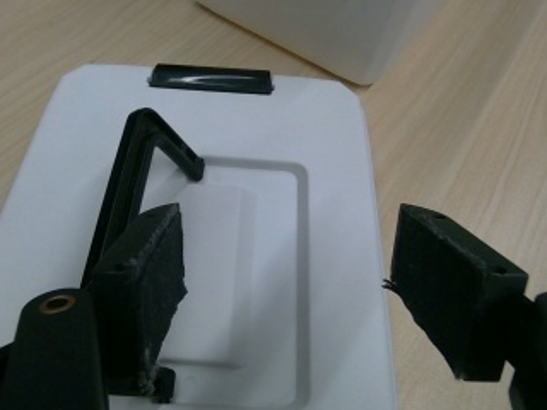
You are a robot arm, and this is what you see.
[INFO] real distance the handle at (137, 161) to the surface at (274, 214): 7 cm
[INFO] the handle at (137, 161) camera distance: 14 cm
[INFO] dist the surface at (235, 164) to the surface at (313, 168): 4 cm
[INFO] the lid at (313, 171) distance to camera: 19 cm
